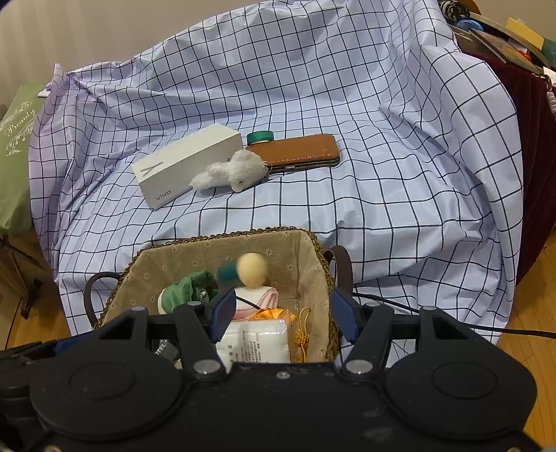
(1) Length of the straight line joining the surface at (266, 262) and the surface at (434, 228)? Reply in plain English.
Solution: The segment joining the surface at (266, 262) and the surface at (434, 228) has a length of 21.4 centimeters.
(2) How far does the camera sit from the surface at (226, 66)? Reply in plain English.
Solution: Along the camera's viewing axis, the surface at (226, 66) is 50.7 centimeters out.
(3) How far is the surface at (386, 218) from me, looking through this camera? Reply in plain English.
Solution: The surface at (386, 218) appears at a camera distance of 30.4 centimeters.
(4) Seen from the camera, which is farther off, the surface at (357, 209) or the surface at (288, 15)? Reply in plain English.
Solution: Ranking the surface at (357, 209) and the surface at (288, 15) by depth, the farther comes out as the surface at (288, 15).
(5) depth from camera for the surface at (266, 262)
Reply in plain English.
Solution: The z-distance from the camera to the surface at (266, 262) is 31.4 centimeters.
